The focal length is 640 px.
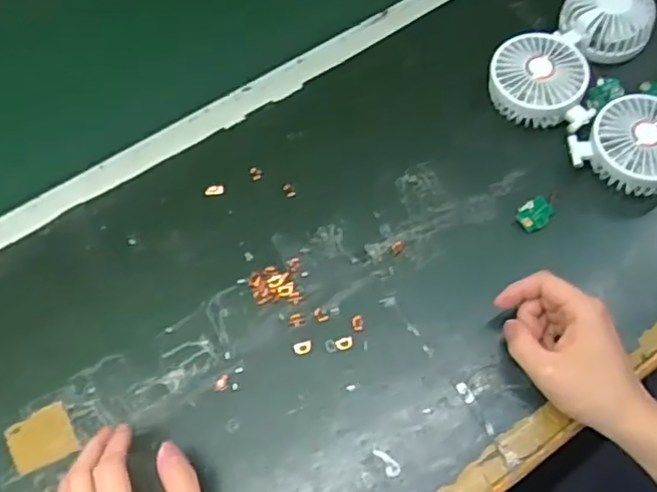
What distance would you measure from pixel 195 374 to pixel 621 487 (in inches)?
14.71

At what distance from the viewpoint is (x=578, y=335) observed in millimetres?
429

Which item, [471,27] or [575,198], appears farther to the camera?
[471,27]

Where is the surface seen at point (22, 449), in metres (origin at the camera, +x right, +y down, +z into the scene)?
(-0.226, 0.151, 0.519)

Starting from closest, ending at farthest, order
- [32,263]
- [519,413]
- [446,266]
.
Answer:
[519,413], [446,266], [32,263]

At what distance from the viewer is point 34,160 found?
0.67 metres

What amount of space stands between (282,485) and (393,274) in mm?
181

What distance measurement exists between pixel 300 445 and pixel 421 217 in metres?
0.21

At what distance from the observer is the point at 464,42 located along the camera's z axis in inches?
24.86

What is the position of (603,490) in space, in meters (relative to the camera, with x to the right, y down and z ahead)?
(0.244, 0.217, 0.559)

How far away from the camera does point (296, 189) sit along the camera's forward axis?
58.6cm

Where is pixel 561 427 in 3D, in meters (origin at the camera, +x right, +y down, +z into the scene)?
(0.173, 0.134, 0.467)

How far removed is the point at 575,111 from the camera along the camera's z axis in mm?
543

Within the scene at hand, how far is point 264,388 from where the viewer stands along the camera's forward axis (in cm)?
51.5

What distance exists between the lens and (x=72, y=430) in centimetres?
52.3

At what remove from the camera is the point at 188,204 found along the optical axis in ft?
1.93

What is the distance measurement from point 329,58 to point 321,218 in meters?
0.18

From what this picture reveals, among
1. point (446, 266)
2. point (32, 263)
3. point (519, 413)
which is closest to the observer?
point (519, 413)

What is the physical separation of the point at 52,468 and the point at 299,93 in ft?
1.22

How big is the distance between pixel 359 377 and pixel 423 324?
66 mm

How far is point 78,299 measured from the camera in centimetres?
56.7

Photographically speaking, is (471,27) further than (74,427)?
Yes

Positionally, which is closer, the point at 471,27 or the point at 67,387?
the point at 67,387
